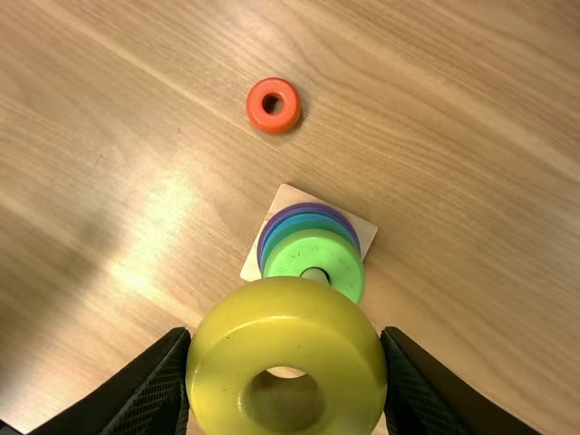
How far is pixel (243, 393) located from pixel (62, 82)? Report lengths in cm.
approximately 32.8 centimeters
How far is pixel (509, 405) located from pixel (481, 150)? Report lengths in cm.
approximately 21.9 centimeters
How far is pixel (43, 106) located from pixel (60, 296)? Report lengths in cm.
approximately 16.9 centimeters
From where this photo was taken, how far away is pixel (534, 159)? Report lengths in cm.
approximately 28.5 centimeters
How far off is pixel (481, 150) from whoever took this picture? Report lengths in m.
approximately 0.286 meters
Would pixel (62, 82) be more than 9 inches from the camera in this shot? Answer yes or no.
yes
